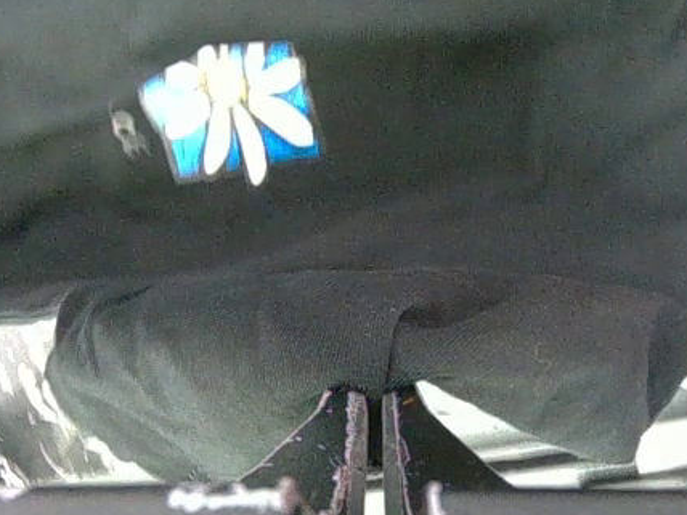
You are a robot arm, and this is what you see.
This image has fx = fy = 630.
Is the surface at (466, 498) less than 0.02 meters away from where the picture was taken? no
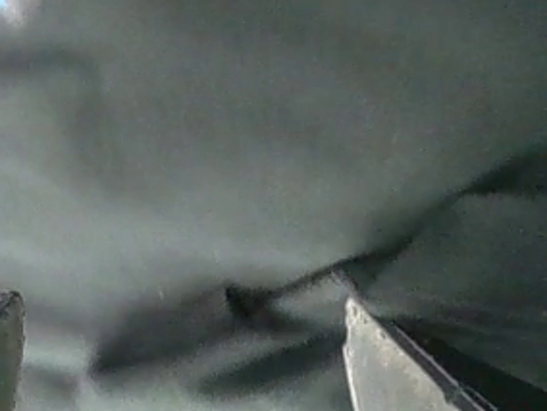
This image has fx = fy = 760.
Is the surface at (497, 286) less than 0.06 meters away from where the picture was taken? no
